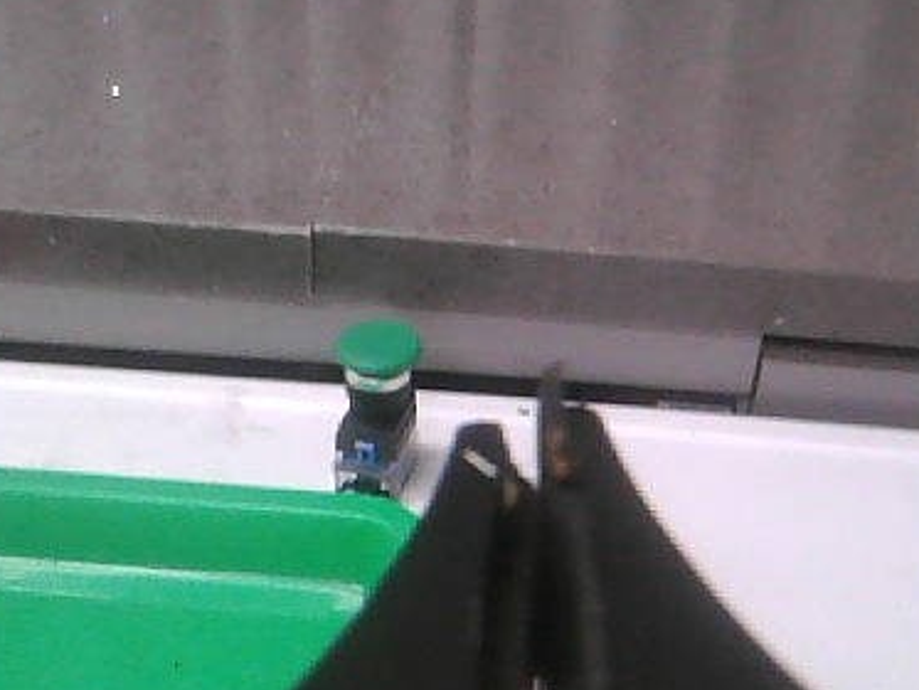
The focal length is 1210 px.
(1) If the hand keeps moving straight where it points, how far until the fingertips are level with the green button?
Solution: 37.4 centimetres
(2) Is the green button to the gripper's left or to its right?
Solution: Left
